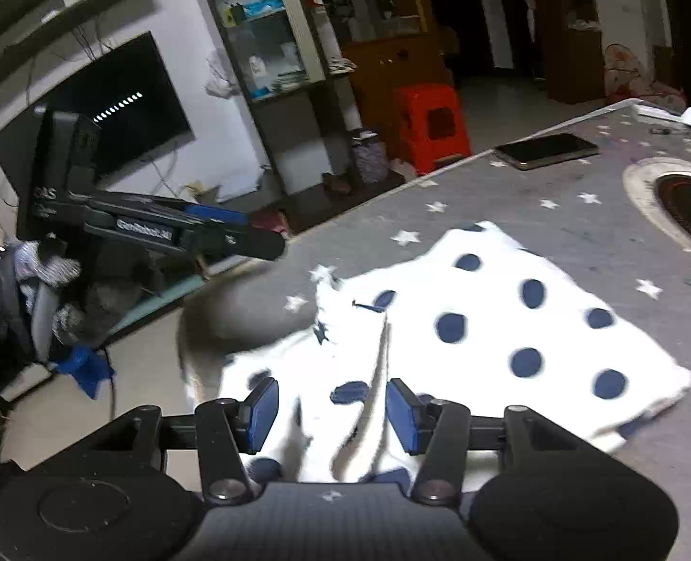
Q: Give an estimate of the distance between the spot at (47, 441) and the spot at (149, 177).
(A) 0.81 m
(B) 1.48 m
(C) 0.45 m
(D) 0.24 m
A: B
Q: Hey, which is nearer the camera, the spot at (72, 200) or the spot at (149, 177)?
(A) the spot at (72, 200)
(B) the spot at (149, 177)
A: A
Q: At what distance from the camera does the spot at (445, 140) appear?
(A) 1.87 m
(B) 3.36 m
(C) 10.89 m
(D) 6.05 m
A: A
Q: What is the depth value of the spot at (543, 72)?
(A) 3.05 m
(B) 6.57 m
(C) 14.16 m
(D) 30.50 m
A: A
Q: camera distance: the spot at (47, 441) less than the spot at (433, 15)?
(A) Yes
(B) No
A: A
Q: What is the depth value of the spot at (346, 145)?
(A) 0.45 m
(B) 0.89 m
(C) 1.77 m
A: C
